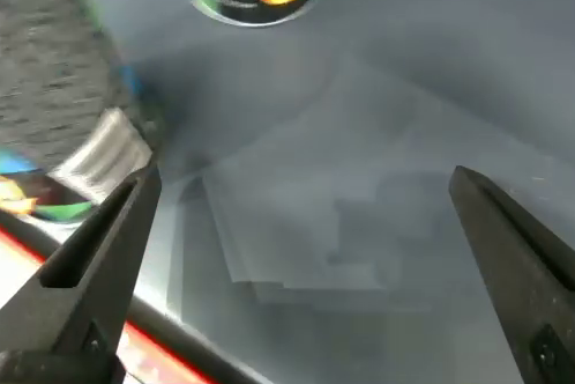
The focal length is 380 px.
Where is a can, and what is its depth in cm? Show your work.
Location: (256, 5)
Edge pixels: (194, 4), (307, 4)
Size in the image = 307 − 194 = 113 px
Actual size ≈ 5.5 cm
Depth = focal length × actual size / size in the image = 380 × 5.5 / 113 = 18.5 cm
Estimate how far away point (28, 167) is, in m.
0.099
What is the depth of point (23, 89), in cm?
8.4
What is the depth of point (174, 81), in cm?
16.6
